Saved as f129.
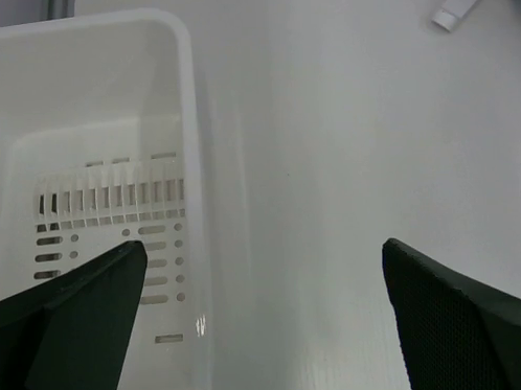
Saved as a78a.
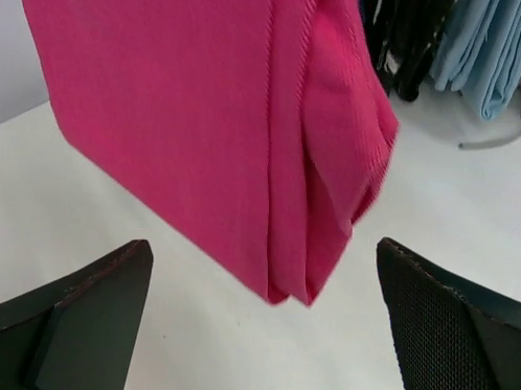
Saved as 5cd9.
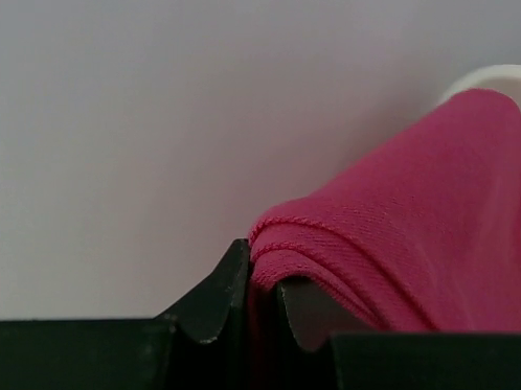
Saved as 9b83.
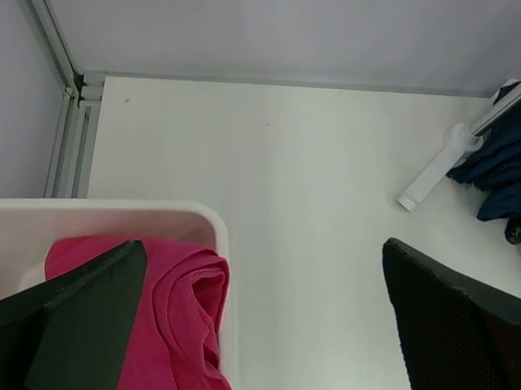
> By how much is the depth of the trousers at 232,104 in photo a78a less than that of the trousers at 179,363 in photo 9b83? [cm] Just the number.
13.0
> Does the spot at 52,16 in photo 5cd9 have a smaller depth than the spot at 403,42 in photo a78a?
Yes.
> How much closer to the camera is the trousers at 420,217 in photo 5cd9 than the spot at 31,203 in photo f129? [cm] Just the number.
30.9
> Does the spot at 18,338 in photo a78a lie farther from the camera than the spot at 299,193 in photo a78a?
No.
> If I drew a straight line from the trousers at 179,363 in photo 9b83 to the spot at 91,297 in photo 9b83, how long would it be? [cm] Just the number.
22.7
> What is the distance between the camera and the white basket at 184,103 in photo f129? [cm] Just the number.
31.8
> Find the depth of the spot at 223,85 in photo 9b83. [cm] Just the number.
70.4
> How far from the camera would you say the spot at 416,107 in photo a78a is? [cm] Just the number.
53.0
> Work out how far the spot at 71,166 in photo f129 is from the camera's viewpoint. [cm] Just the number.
47.1
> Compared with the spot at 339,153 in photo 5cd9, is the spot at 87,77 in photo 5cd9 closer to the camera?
Yes.
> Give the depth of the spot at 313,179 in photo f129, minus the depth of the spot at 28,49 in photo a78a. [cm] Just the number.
-7.6
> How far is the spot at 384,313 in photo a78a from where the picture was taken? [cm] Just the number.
40.0
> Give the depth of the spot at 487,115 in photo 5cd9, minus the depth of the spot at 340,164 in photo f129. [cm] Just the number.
-23.5
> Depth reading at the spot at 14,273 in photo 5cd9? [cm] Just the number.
21.5
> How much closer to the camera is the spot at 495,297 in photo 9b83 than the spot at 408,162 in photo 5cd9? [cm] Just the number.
9.0
